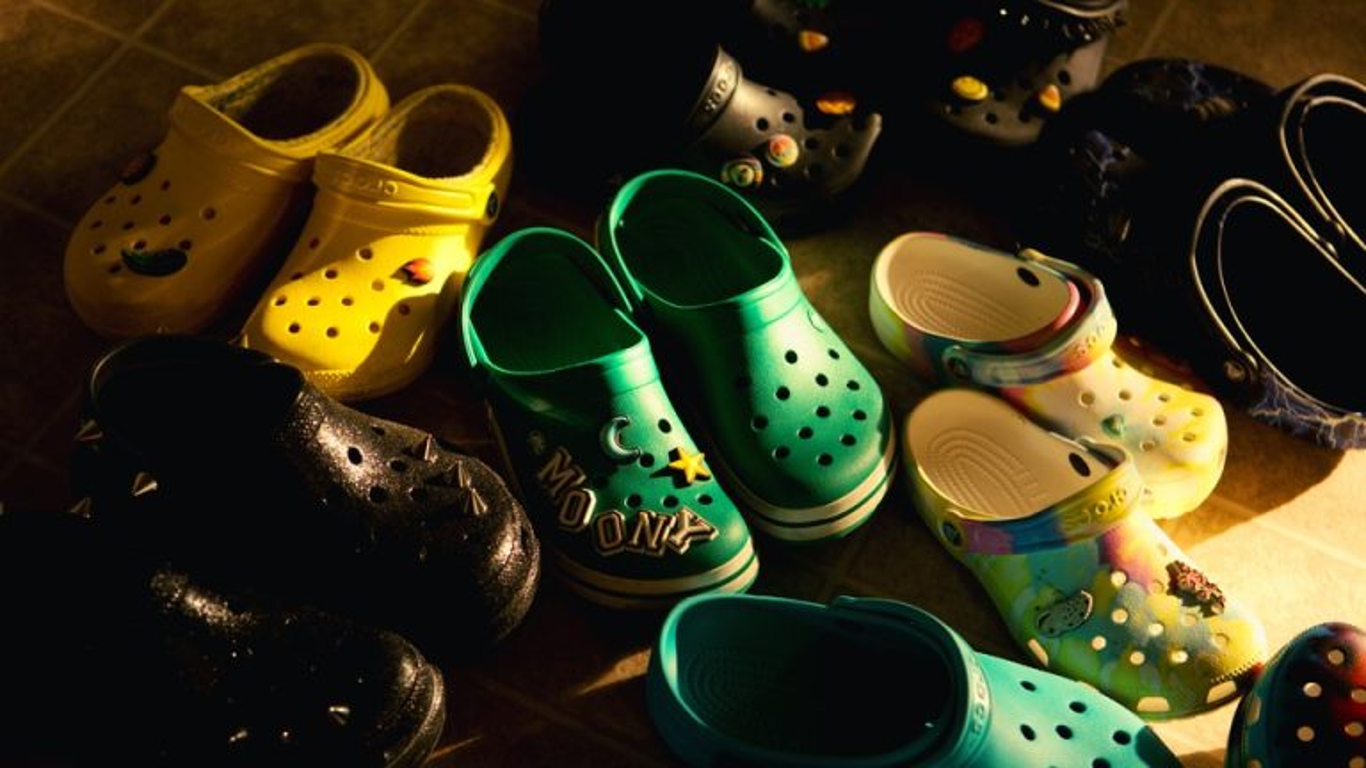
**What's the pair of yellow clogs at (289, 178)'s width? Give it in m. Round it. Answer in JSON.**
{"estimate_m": 0.2}

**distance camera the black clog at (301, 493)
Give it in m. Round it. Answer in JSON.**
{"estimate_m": 1.1}

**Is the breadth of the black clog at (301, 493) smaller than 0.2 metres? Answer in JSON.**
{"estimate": true}

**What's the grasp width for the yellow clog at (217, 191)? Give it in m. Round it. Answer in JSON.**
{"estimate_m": 0.1}

